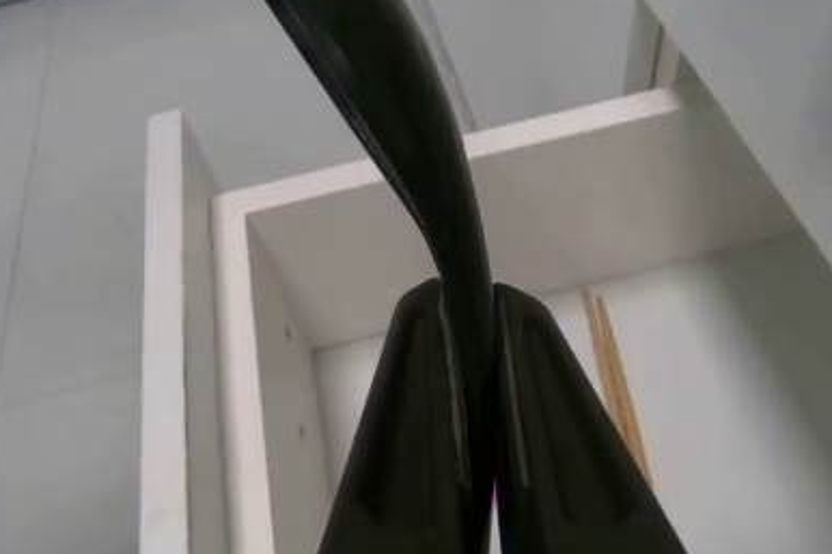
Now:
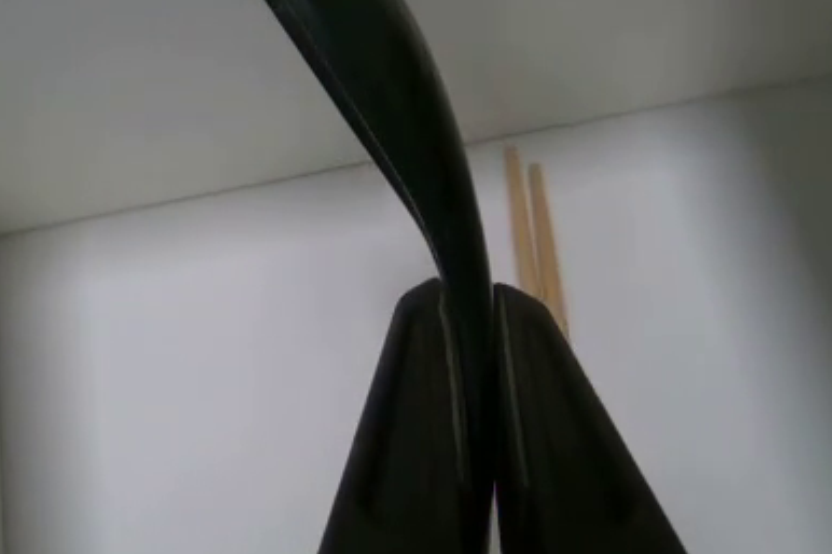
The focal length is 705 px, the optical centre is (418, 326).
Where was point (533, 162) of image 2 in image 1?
[598, 295]
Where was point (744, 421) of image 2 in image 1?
[724, 416]
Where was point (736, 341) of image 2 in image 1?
[715, 376]
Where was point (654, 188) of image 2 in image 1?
[663, 303]
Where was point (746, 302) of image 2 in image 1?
[720, 356]
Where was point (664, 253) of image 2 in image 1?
[672, 335]
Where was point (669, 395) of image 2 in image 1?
[681, 405]
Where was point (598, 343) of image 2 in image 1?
[639, 382]
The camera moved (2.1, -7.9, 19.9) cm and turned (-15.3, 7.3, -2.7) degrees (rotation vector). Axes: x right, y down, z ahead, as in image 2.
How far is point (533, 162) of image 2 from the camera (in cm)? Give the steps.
In image 1: (598, 295)
Lens distortion: small
Corrected for the turn = (598, 295) rotated by (15.3, -7.3, 2.7) degrees = (516, 109)
Disparity in y = 109 - 162 = -53 px
Pixels from centre = 109 - 326 = -217 px
Depth = (focal length * move down - pixels from centre * move ahead) / disparity = (705 * (-7.9) - (-217) * 19.9) / (-53) = (-5569.5 - (-4318.3)) / (-53) = -1251.2 / (-53) = 23.6 cm
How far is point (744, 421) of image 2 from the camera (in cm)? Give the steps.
In image 1: (724, 416)
Lens distortion: small
Corrected for the turn = (724, 416) rotated by (15.3, -7.3, 2.7) degrees = (622, 238)
Disparity in y = 238 - 421 = -183 px
Pixels from centre = 238 - 326 = -88 px
Depth = (focal length * move down - pixels from centre * move ahead) / disparity = (705 * (-7.9) - (-88) * 19.9) / (-183) = (-5569.5 - (-1751.2)) / (-183) = -3818.3 / (-183) = 20.9 cm
